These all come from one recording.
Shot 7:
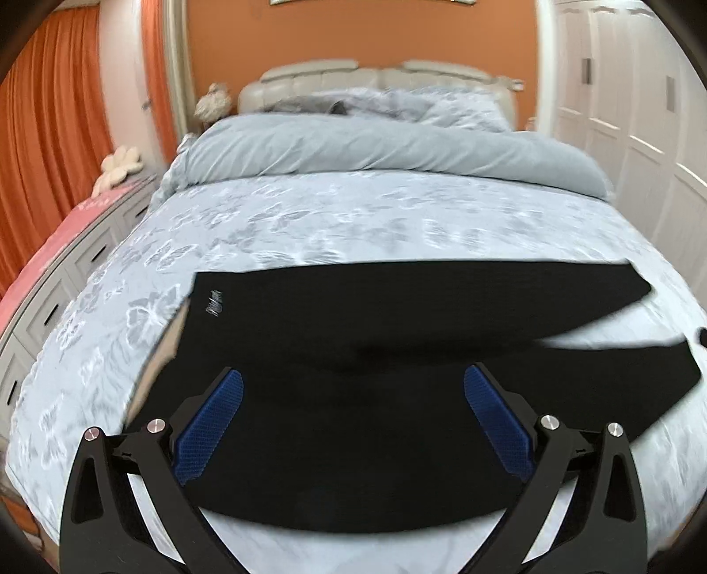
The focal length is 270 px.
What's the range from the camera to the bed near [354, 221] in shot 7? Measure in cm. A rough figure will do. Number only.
53
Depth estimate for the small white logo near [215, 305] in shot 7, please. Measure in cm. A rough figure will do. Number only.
35
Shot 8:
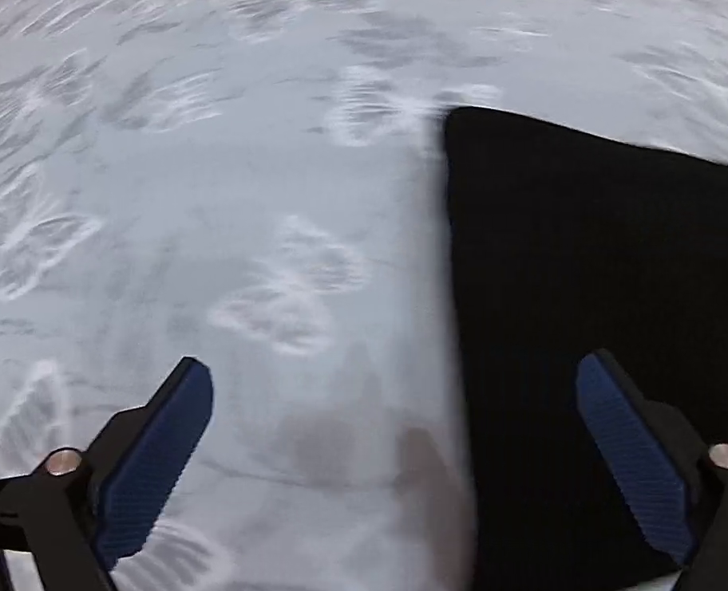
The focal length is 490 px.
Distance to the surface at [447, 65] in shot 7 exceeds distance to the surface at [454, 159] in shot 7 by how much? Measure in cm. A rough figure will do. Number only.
52
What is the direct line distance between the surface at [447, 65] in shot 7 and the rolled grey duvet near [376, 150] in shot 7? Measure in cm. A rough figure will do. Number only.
127
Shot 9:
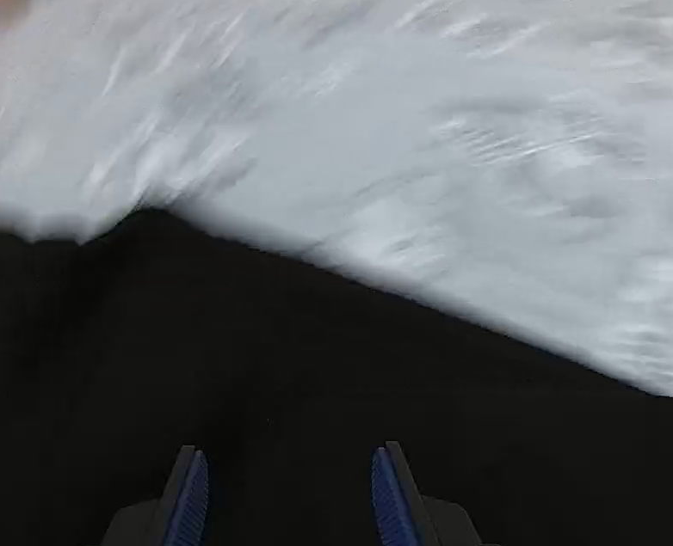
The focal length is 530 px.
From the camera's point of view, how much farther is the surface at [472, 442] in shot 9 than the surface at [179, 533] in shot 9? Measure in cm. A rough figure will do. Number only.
10
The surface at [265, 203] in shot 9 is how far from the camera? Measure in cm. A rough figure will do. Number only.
30
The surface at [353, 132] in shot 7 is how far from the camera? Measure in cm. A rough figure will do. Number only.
79
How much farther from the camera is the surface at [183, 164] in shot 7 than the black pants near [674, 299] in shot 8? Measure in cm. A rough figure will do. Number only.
59
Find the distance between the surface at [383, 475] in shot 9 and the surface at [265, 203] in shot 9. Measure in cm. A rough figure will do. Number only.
22
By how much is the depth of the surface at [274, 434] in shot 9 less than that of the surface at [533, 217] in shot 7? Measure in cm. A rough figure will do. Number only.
34
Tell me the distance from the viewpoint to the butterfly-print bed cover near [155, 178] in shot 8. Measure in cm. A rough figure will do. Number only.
28
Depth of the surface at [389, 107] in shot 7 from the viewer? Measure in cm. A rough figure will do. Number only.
105
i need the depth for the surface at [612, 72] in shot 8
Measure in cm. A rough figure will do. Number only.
32
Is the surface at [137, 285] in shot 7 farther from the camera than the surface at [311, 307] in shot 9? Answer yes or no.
Yes.
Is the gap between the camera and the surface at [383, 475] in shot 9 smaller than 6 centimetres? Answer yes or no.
No.
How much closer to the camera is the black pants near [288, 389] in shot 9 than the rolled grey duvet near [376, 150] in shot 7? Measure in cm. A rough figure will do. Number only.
56
